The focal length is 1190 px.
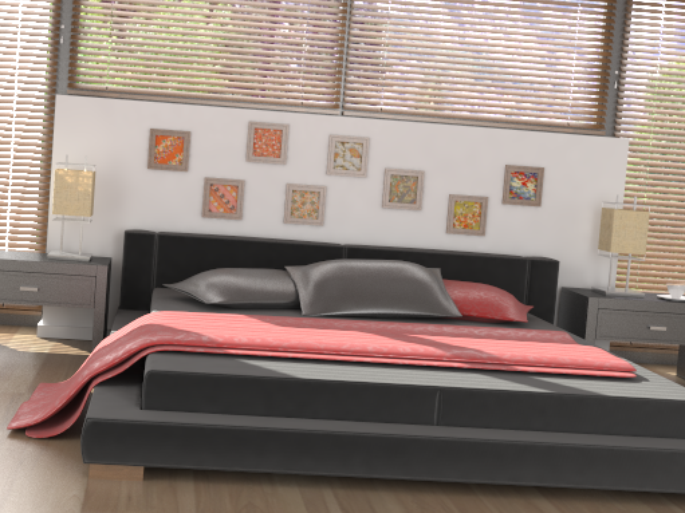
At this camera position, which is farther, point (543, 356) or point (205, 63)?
point (205, 63)

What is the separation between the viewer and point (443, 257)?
5.89 meters

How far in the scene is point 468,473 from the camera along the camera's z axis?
3635mm

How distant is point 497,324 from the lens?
5342 mm

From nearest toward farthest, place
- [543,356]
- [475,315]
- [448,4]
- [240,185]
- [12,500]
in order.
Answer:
1. [12,500]
2. [543,356]
3. [475,315]
4. [240,185]
5. [448,4]

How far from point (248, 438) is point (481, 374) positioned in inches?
36.2

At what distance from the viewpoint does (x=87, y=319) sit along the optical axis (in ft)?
19.2

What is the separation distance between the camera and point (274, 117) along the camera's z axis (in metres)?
5.89

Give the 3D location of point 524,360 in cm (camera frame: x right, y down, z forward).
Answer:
(63, 36, 416)

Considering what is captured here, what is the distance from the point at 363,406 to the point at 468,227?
250 cm

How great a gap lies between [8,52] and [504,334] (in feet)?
9.60

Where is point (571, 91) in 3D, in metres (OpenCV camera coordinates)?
(1.22, -0.88, 6.45)

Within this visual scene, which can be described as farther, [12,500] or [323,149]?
[323,149]

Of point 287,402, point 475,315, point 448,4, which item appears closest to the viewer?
point 287,402

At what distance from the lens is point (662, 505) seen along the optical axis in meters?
3.77

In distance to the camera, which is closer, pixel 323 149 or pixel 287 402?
pixel 287 402

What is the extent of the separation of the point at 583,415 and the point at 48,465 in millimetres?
1680

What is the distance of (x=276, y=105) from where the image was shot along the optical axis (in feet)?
20.3

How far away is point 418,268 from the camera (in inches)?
213

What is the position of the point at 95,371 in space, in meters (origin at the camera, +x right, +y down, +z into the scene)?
(-0.82, 0.38, 3.93)

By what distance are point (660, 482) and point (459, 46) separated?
3153 mm

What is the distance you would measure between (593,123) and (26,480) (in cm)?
400

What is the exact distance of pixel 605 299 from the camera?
5.76m
